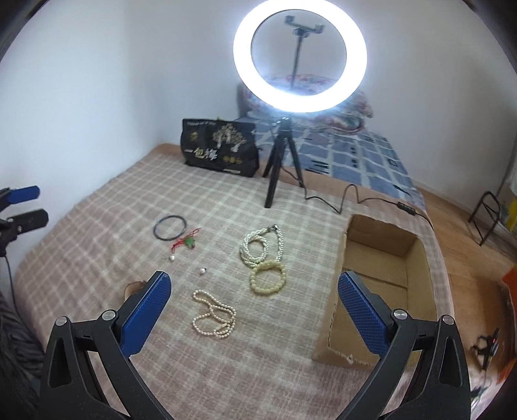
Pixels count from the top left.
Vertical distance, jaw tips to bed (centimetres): 16.1
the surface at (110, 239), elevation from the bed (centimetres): 0.0
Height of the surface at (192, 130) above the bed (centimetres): 11.0
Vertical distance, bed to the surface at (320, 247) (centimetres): 0.0
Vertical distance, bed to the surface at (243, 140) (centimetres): 9.8
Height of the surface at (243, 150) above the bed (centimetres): 7.2
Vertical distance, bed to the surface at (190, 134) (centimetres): 9.8
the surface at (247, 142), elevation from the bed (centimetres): 9.5
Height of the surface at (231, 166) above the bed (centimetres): 2.3
